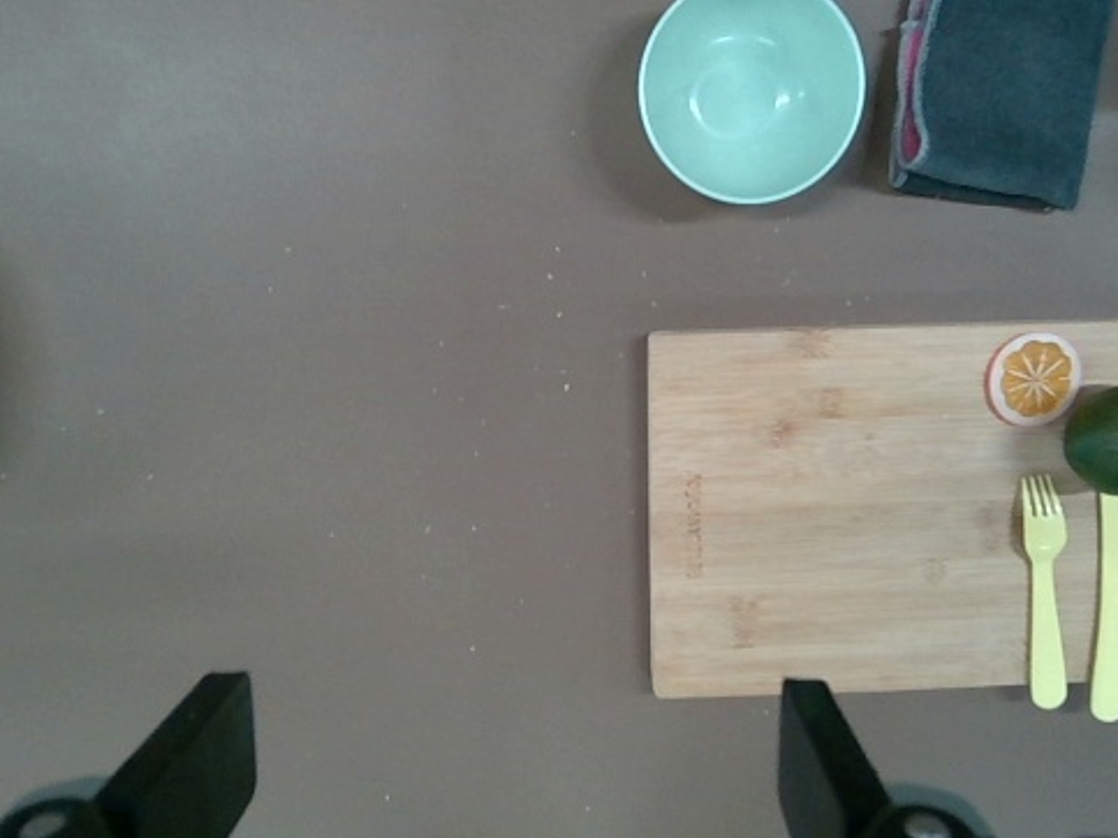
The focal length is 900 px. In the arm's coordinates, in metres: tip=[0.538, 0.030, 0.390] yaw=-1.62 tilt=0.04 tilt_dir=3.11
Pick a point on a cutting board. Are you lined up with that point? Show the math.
Cutting board: pixel (839, 468)
Spot straight below the gripper: (559, 371)
Error right in the image ≈ 0.170 m
Error up in the image ≈ -0.060 m
Image right, in the arm's axes = (cos(yaw), sin(yaw)) = (cos(-1.62), sin(-1.62)) = (-0.049, -0.999)
Image up, in the arm's axes = (-sin(yaw), cos(yaw)) = (0.999, -0.049)
Move = error right × image right + error up × image up = 0.170 × (-0.049, -0.999) + (-0.060) × (0.999, -0.049) = (-0.068, -0.167) m
Target = tip + move = (0.538, 0.030) + (-0.068, -0.167) = (0.470, -0.137) m
Distance to move = √((-0.068)² + (-0.167)²) = 0.180 m
Lined up (within 0.02 m)? 0.180 ≥ 0.02, so no
